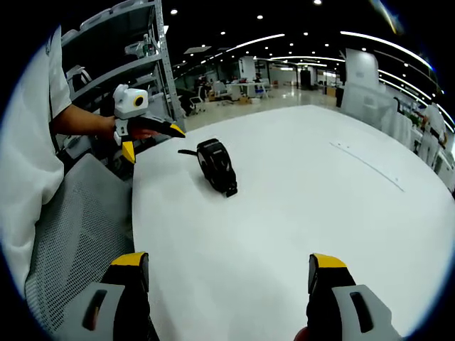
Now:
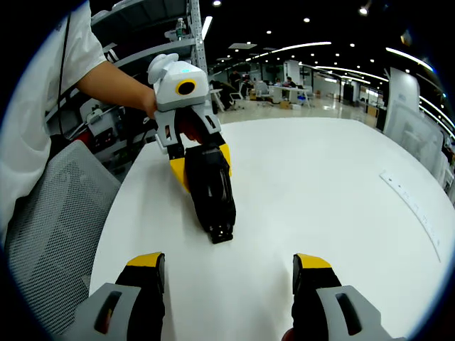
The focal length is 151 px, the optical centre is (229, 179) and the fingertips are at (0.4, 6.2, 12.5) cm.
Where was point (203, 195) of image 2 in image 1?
[213, 169]
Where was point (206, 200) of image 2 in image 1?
[215, 173]
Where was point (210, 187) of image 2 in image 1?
[215, 163]
